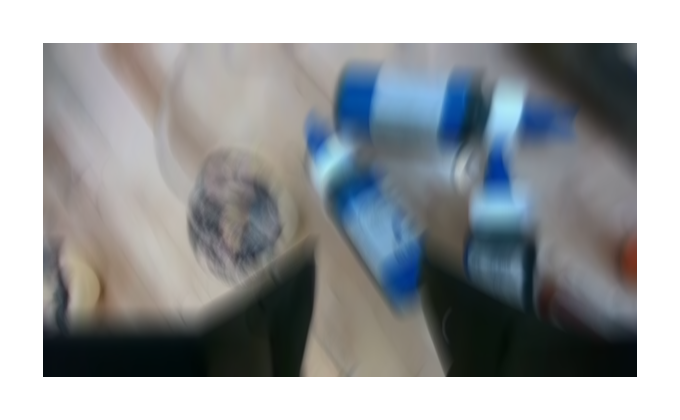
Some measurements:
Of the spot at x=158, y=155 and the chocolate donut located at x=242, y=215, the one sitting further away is the spot at x=158, y=155.
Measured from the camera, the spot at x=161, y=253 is 261 millimeters away.
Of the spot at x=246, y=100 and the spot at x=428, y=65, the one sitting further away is the spot at x=246, y=100.
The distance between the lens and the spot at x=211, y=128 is 240 millimeters.
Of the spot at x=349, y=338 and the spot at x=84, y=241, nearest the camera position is the spot at x=349, y=338.
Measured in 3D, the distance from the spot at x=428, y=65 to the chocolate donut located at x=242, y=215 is 152 millimeters.
